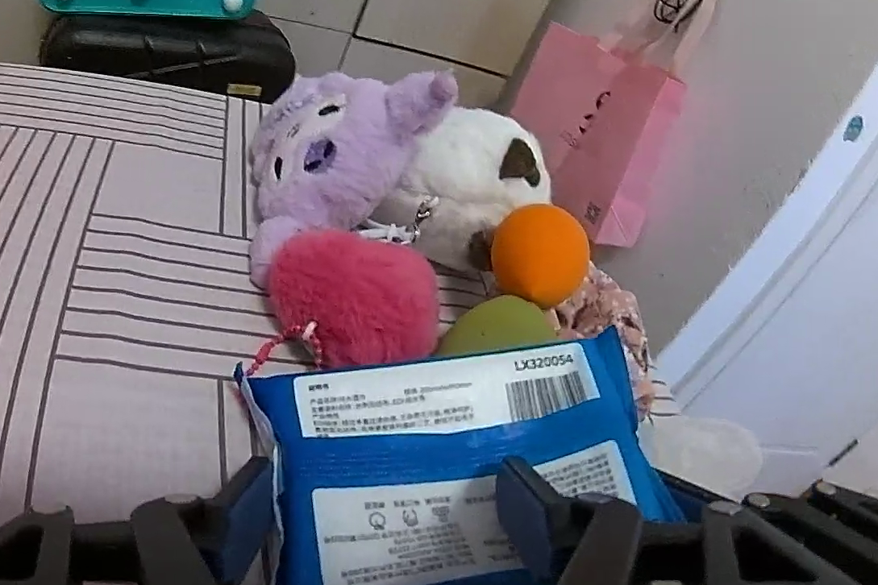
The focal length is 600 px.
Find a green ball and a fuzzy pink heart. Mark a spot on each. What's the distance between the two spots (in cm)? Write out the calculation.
Green ball: pixel (495, 326), depth: about 20.5 cm
Fuzzy pink heart: pixel (350, 294), depth: about 19.6 cm
Gap in the image plane: about 5.0 cm
Depth gap = 20.5 - 19.6 = 0.9 cm
Straight-line distance = sqrt(gap in the image plane^2 + depth gap^2) = sqrt(5.0^2 + 0.9^2) = 5.1 cm
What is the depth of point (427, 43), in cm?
102.0
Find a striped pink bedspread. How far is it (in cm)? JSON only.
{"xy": [56, 286], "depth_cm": 18.8}
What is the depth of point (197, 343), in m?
0.198
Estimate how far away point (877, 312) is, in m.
0.785
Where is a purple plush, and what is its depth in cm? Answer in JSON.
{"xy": [334, 157], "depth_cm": 22.4}
